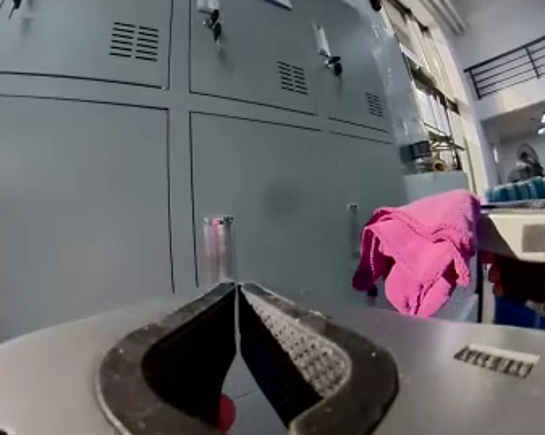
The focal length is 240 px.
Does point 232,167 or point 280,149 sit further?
point 280,149

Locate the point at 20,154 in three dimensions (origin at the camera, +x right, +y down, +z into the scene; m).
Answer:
(-0.271, -0.055, 0.174)

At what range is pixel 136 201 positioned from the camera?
10.14 inches

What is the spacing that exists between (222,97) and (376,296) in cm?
48.3

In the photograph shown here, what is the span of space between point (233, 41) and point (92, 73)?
0.786ft

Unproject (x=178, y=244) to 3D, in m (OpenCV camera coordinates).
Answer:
(-0.113, 0.037, 0.289)

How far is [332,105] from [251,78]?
20.2 centimetres

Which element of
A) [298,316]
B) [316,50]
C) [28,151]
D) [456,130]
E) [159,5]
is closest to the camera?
[298,316]

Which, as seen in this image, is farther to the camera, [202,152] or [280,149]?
[280,149]

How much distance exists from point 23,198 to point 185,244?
0.643 feet

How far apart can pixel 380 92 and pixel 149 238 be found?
27.18 inches

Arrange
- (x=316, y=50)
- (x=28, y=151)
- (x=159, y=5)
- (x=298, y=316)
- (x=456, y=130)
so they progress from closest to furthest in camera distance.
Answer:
(x=298, y=316) → (x=28, y=151) → (x=159, y=5) → (x=316, y=50) → (x=456, y=130)

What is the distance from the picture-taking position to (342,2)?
0.57 meters

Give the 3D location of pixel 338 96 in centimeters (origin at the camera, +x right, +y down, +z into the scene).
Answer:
(15.5, -26.3, 49.7)

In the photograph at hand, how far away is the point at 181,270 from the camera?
0.29 meters

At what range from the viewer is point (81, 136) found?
216mm

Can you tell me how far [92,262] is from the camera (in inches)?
8.98

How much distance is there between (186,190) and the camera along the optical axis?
0.969 feet

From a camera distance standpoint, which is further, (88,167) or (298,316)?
(88,167)

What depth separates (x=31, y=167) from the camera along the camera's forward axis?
7.23 inches

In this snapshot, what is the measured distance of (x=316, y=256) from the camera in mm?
426

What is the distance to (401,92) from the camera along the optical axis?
843 mm

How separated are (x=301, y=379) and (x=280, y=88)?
426mm
